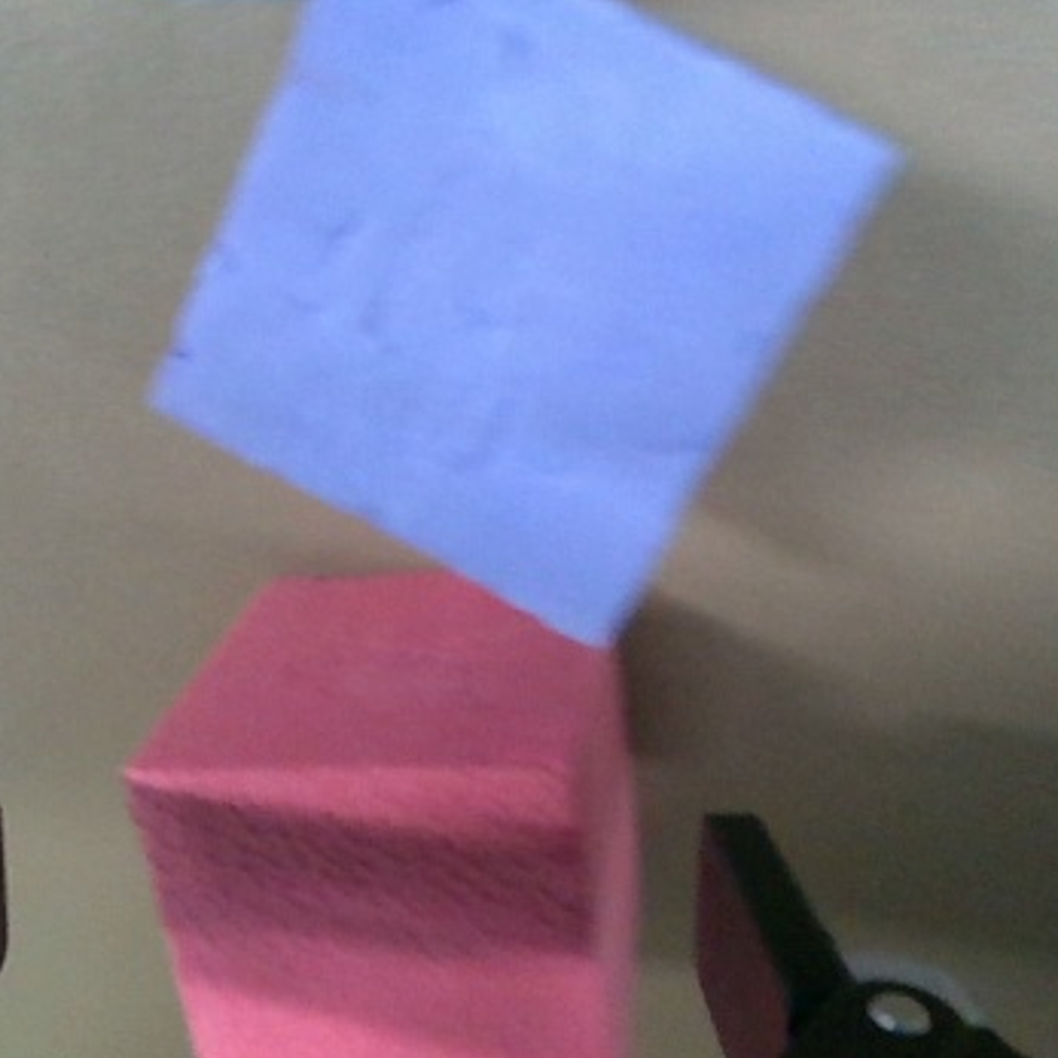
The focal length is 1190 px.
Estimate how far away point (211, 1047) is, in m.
0.164
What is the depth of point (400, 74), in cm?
11.8
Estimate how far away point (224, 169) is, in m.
0.186
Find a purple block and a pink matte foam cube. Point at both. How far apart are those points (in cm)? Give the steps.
Purple block: pixel (529, 239), depth ≈ 12.1 cm
Pink matte foam cube: pixel (379, 803), depth ≈ 14.6 cm
Difference in the image plane ≈ 6.8 cm
Depth difference = 14.6 − 12.1 = 2.5 cm
Straight-line distance = √(difference in the image plane² + depth difference²) = √(6.8² + 2.5²) = 7.2 cm
